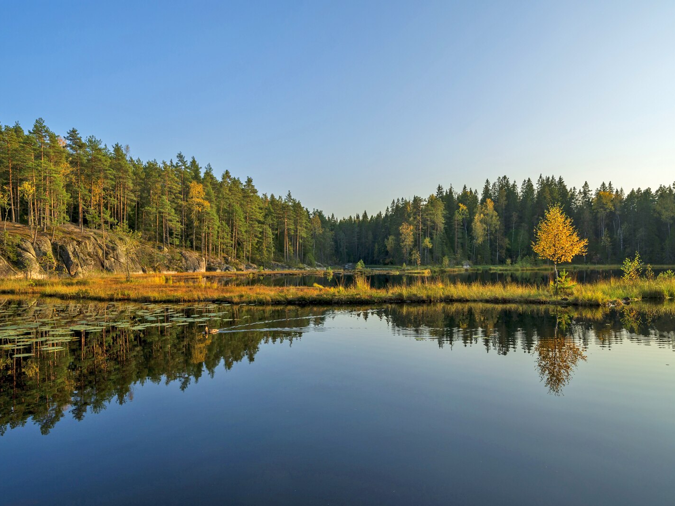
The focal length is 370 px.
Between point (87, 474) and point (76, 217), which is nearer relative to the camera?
point (87, 474)

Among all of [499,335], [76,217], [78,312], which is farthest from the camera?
[76,217]

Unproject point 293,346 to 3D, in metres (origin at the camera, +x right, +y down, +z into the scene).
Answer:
(-1.62, 3.50, 13.86)

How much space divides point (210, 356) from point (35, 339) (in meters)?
7.46

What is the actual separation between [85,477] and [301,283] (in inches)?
1677

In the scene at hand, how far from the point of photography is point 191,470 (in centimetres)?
552

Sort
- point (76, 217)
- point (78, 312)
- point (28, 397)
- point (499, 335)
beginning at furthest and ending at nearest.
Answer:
1. point (76, 217)
2. point (78, 312)
3. point (499, 335)
4. point (28, 397)

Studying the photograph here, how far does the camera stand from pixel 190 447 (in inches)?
246

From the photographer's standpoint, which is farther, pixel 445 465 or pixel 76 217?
pixel 76 217

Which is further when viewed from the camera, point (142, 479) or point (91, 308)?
point (91, 308)

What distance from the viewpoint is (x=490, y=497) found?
4.67m

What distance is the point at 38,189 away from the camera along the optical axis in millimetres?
53393

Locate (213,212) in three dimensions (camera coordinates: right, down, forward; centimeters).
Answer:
(-2564, -824, 7684)

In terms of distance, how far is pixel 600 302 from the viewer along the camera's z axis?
23.0 metres

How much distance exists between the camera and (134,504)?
4.76m

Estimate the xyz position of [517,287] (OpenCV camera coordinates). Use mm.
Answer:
(14179, 2765, 28724)

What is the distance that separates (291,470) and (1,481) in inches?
162

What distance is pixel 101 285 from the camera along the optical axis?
35.8 m

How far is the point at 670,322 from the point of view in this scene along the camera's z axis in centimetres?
1688

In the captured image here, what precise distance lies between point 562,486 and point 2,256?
61433mm

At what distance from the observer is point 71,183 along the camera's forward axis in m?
65.4

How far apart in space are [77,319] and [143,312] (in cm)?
328

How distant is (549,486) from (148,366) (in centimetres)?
1024
